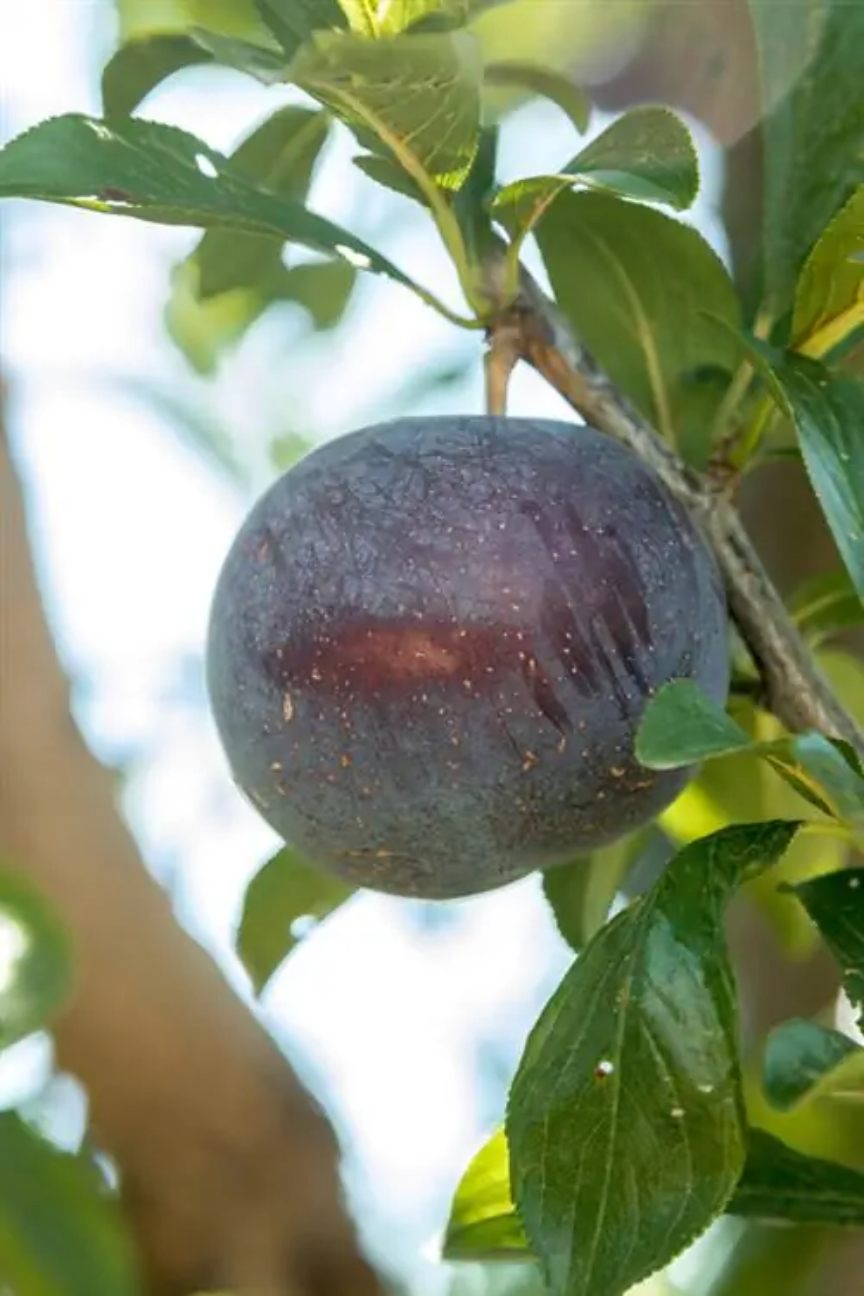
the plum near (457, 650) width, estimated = 5.5cm
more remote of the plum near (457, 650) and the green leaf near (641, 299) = the green leaf
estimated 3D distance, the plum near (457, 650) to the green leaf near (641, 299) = 8.2cm
